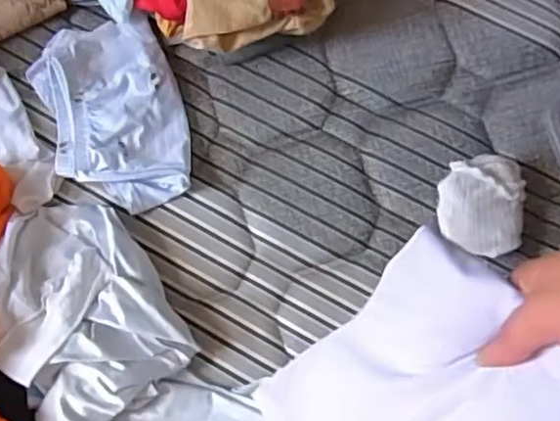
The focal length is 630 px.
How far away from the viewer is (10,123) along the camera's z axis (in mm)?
576

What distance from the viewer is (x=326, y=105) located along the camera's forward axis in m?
0.625

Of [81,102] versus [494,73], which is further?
[494,73]

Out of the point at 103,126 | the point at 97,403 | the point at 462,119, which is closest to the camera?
the point at 97,403

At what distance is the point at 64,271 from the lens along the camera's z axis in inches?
21.37

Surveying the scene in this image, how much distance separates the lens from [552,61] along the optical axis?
66.5 centimetres

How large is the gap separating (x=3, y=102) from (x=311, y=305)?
1.154 ft

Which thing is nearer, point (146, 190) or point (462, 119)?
point (146, 190)

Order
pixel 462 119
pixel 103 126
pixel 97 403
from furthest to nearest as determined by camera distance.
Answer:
pixel 462 119
pixel 103 126
pixel 97 403

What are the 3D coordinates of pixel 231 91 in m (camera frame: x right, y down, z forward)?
(-0.050, -0.117, 0.618)

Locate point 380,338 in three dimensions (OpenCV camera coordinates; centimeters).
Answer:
(6.7, 8.9, 46.2)

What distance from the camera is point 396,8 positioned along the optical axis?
2.151ft

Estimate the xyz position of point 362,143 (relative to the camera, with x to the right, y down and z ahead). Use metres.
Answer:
(0.074, -0.064, 0.619)

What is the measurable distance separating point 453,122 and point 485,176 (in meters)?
0.076

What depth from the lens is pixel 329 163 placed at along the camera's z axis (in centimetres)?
60.9

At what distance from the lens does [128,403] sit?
1.692 ft

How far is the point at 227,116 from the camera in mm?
612

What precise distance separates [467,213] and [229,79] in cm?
25.1

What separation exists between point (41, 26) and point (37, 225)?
209 millimetres

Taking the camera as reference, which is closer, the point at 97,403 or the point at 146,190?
the point at 97,403

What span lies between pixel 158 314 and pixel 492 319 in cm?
25.9

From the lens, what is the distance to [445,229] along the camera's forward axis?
0.578 meters

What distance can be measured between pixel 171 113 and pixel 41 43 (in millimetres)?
160
